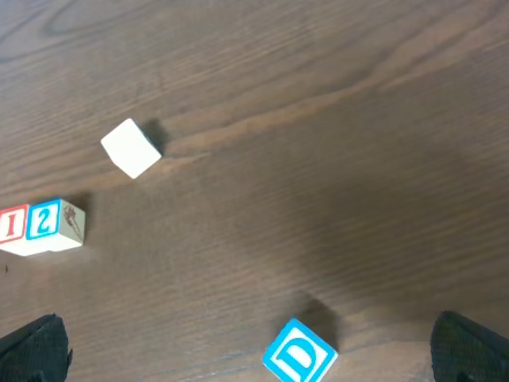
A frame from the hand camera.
How far forward is the block @ x=299, y=357, measured from the fingertips along where the gripper points? No need to be exact. Spell it out.
Eight centimetres

Tell me how to nudge the arm so it's aiming right at the block @ x=299, y=357. No need to be exact. Spell it out.
Right three centimetres and down eight centimetres

